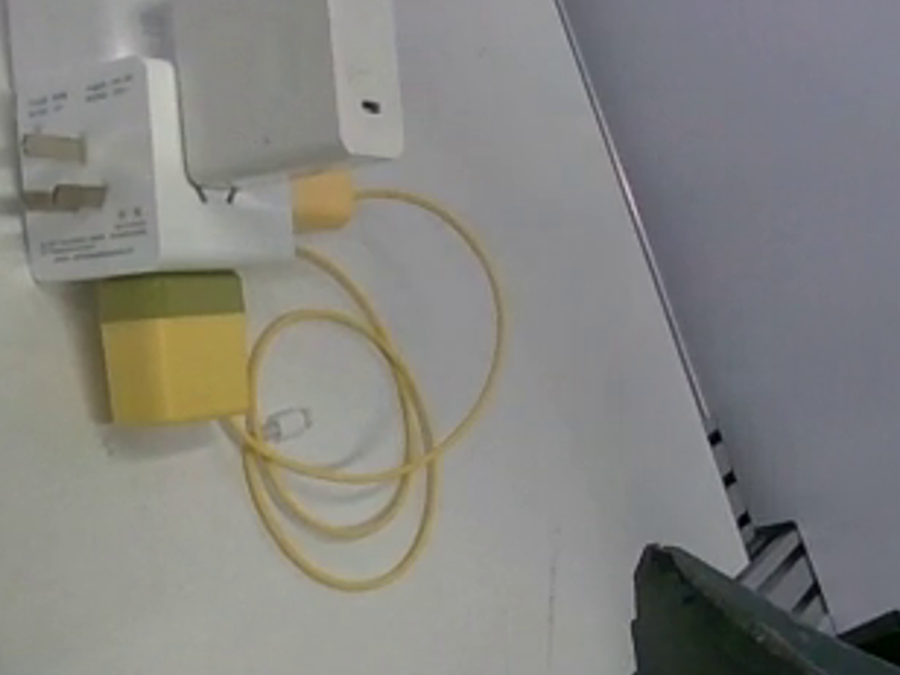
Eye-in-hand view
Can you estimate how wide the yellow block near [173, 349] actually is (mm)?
That'd be about 44 mm.

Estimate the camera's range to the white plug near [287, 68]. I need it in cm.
Roughly 29.8 cm.

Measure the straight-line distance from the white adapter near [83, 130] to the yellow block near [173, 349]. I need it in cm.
roughly 6.8 cm

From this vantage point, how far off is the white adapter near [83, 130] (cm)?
It's roughly 33.1 cm from the lens.

